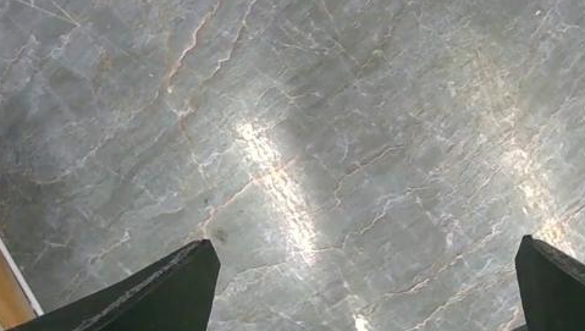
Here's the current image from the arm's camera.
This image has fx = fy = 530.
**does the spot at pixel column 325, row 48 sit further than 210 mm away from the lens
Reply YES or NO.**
YES

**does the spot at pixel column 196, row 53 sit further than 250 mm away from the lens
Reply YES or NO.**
YES

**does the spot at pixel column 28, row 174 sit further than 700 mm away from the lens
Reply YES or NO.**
NO

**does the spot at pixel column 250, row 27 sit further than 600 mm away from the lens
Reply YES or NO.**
NO

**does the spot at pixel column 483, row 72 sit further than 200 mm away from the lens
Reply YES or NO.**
YES

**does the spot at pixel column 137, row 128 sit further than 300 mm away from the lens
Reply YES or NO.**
YES

